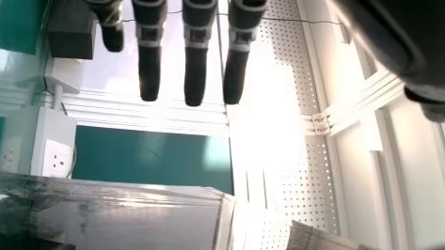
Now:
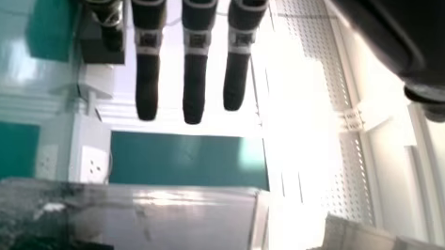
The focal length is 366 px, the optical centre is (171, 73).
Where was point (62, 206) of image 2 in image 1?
[6, 196]
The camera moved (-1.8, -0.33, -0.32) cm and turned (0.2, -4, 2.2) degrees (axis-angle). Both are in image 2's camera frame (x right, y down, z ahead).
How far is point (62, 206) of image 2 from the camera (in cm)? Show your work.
Same point in image 1: (6, 196)
Lens distortion: too large to triangulate
Depth ≈ 22.8 cm
